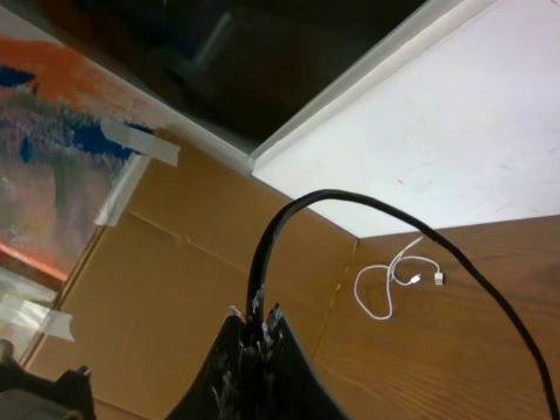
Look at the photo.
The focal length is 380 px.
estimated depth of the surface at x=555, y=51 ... 14.7 inches.
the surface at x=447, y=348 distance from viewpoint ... 25.3 inches.
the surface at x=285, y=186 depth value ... 37.4 inches.
